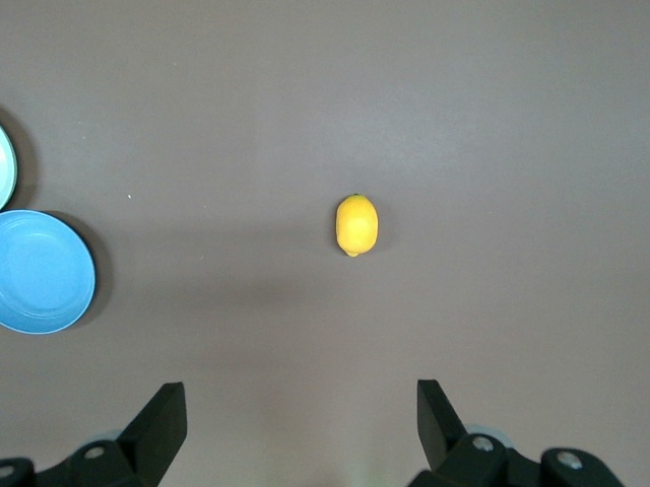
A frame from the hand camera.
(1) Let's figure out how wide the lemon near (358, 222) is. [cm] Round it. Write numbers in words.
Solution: Six centimetres.
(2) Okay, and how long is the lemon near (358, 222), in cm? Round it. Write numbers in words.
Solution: Nine centimetres.
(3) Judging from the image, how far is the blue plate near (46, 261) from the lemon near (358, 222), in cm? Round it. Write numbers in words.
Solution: Forty-nine centimetres.
